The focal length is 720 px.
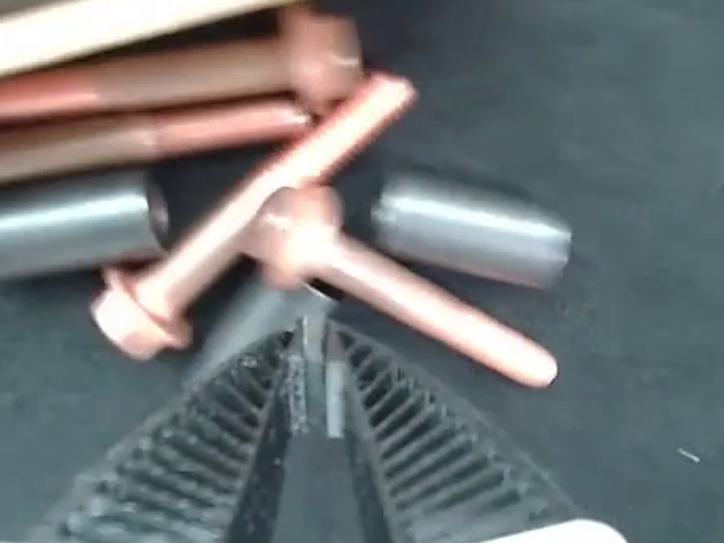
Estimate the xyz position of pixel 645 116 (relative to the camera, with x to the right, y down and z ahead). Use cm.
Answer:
(6.0, -3.3, 15.0)

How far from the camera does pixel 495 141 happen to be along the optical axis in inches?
5.91

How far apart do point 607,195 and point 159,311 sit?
0.320 feet

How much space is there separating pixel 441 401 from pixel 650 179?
7.7 cm

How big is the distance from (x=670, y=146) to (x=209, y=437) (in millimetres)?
112

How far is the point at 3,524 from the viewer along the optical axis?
166mm

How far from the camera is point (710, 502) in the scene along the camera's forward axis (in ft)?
0.580

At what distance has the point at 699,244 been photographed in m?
0.156

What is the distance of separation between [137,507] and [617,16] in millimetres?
127

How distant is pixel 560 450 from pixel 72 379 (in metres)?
0.111

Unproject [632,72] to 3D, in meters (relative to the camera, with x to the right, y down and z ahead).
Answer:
(0.057, -0.042, 0.148)

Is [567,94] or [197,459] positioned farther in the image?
[567,94]

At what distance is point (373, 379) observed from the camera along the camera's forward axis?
117 millimetres

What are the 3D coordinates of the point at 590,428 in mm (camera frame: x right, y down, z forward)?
(53, 36, 168)

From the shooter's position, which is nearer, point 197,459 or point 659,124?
point 197,459

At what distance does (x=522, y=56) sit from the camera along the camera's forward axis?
0.146 meters

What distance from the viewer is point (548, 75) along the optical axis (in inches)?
5.80

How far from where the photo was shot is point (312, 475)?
16.6 cm

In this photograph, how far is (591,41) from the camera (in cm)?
14.6

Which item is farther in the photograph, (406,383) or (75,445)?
(75,445)

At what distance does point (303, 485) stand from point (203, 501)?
8.0 centimetres
